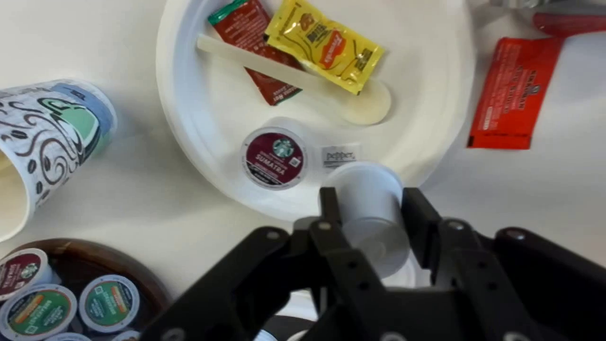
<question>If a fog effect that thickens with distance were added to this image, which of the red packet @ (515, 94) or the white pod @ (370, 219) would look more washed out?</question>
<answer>The red packet.</answer>
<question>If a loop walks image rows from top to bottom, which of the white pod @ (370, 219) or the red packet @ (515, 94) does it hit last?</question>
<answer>The white pod.</answer>
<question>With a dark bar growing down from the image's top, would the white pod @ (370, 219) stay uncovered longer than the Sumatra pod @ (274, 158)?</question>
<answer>Yes.</answer>
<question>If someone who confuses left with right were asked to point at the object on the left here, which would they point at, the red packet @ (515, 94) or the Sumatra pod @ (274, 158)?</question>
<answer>The red packet.</answer>
